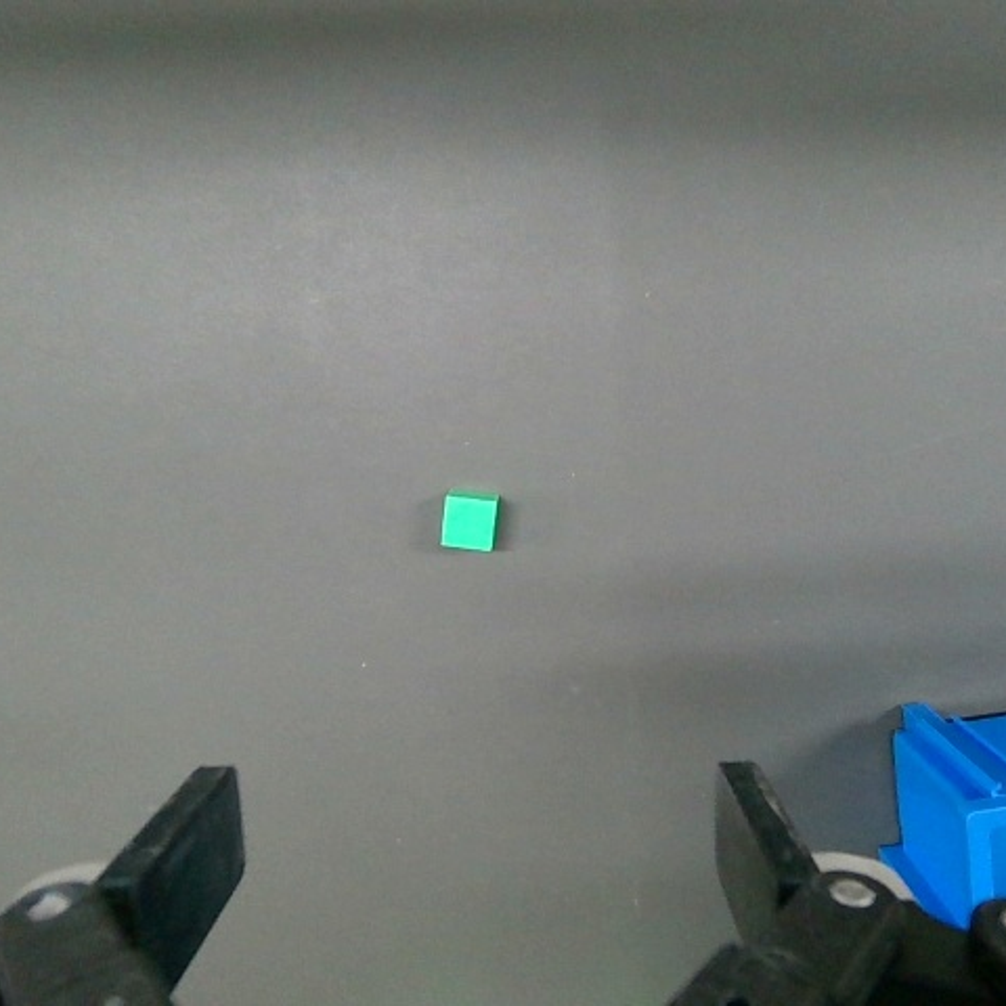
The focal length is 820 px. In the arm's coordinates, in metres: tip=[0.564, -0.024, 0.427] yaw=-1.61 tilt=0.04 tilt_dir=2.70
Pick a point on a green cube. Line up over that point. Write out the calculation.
Green cube: pixel (472, 512)
Spot straight below the gripper: (528, 523)
Error right in the image: about -0.038 m
Error up in the image: about 0.011 m
Image right, in the arm's axes = (cos(yaw), sin(yaw)) = (cos(-1.61), sin(-1.61)) = (-0.039, -0.999)
Image up, in the arm's axes = (-sin(yaw), cos(yaw)) = (0.999, -0.039)
Move = error right * image right + error up * image up = -0.038 * (-0.039, -0.999) + 0.011 * (0.999, -0.039) = (0.012, 0.038) m
New position = tip + move = (0.564, -0.024) + (0.012, 0.038) = (0.576, 0.014) m
Length of the move = sqrt(0.012^2 + 0.038^2) = 0.040 m
Lined up already (within 0.02 m)? 0.040 >= 0.02, so no
